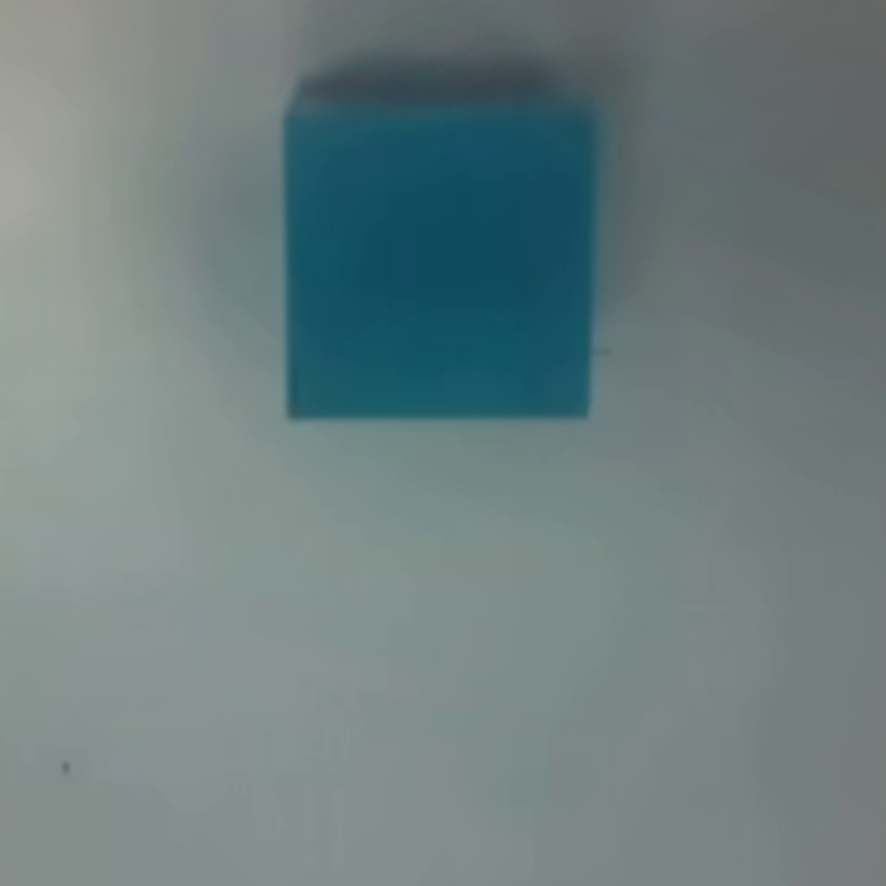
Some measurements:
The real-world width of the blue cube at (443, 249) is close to 4 centimetres.
